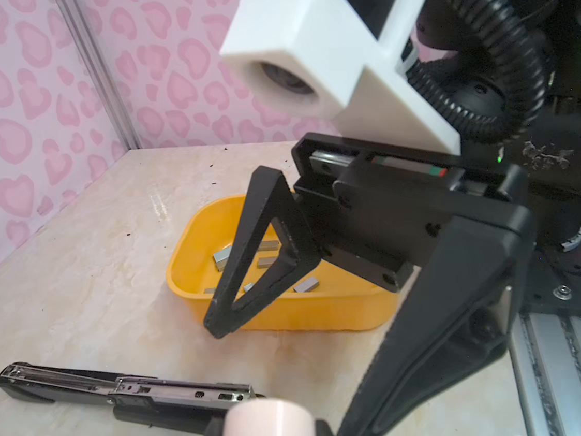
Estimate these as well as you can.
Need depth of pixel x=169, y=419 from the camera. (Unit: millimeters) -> Looks like 288 millimeters.
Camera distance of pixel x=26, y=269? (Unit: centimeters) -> Approximately 51.3 centimeters.
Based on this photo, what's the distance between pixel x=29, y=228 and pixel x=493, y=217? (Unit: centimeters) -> Approximately 75.0 centimeters.
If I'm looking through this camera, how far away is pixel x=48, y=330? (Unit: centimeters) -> It's about 40.4 centimeters away.
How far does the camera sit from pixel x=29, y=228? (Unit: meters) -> The camera is 0.618 meters from pixel x=29, y=228.
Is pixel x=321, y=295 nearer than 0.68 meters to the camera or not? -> yes
